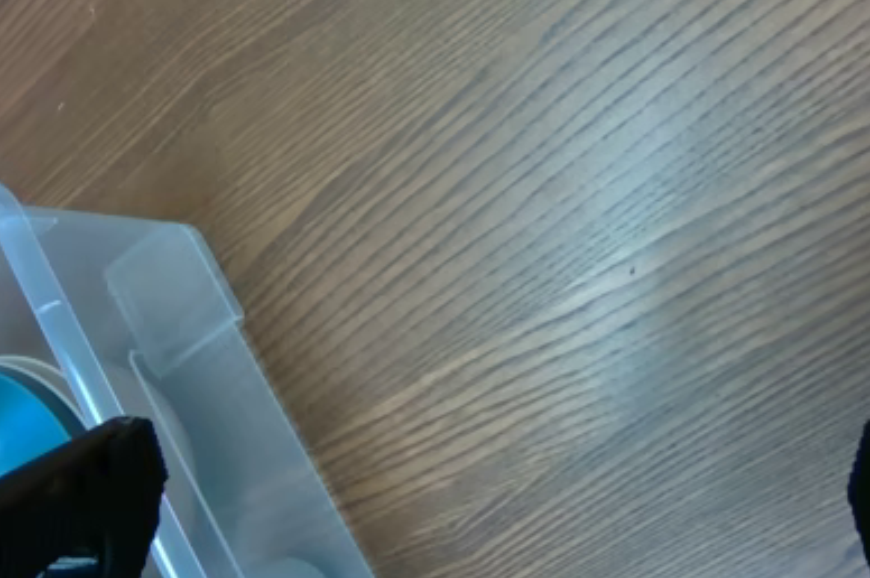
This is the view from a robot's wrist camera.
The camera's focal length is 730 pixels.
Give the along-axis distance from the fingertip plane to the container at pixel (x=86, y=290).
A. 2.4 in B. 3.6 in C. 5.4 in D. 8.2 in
D
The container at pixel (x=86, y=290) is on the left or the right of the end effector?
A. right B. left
B
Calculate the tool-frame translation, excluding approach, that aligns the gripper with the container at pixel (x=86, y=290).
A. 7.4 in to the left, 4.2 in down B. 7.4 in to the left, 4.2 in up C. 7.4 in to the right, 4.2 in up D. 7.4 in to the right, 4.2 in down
A
